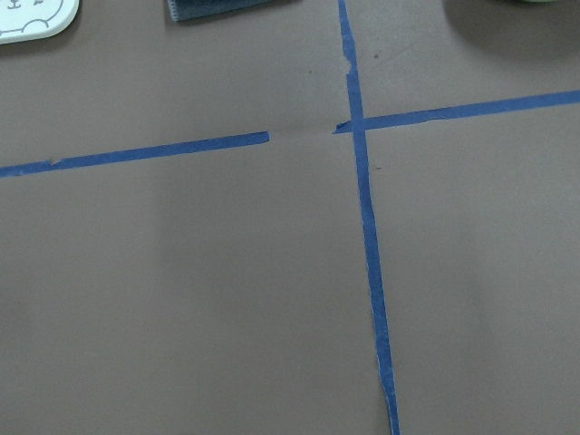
Prompt: So which is further, the point at (x=380, y=371) or the point at (x=128, y=236)?
Response: point at (x=128, y=236)

Prompt: So which is further, the point at (x=94, y=36) or the point at (x=320, y=362)?
Response: point at (x=94, y=36)

Prompt: So which is further, the point at (x=15, y=219) or the point at (x=521, y=381)?
Response: point at (x=15, y=219)

Prompt: How much distance separates the camera from the point at (x=547, y=178) in cm? Round it. Just the number.
Response: 31

Prompt: If you measured straight from the point at (x=521, y=381) to the point at (x=380, y=371) with a ruler, what would you get in cm? Round it. Just the number.
Response: 9

